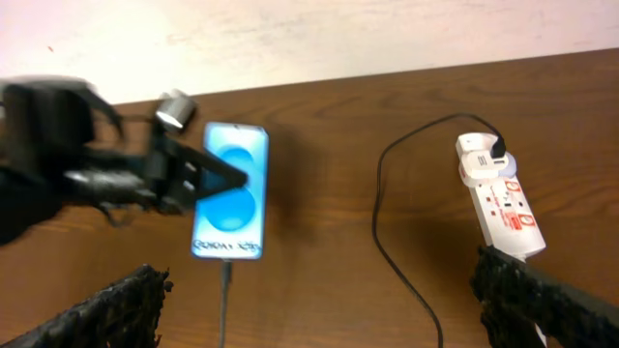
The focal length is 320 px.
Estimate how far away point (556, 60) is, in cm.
60.0
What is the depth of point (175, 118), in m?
0.342
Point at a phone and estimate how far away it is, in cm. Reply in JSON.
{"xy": [228, 225], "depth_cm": 34.0}
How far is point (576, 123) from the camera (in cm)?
51.5
